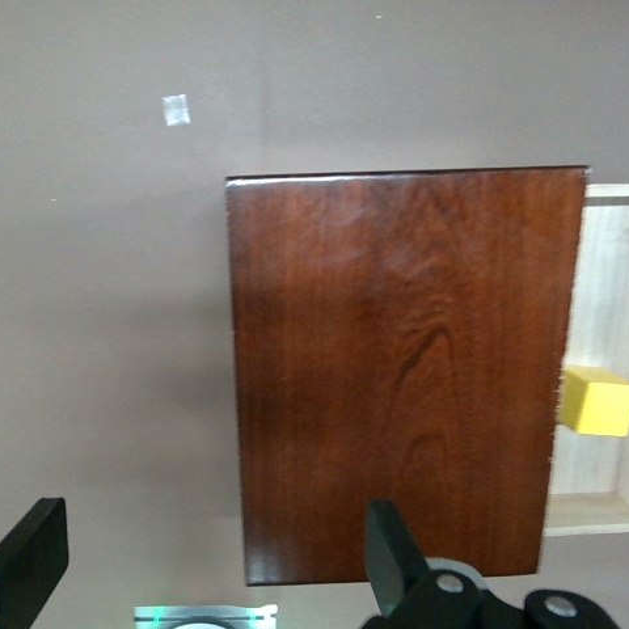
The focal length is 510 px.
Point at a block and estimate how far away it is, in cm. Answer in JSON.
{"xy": [598, 401], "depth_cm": 44.0}
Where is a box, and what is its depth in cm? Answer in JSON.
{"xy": [402, 367], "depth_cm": 38.8}
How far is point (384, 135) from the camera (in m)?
0.545
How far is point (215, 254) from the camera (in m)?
0.574
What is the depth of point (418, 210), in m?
0.360
